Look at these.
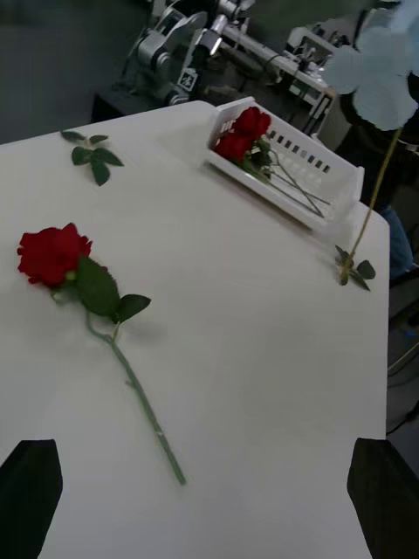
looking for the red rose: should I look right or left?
Left.
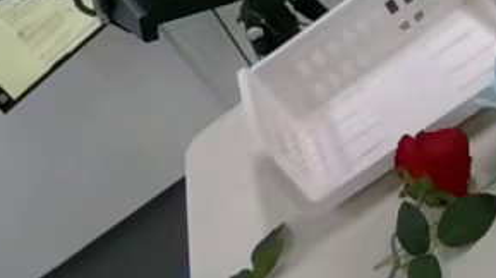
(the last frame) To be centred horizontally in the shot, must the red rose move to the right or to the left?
Left.
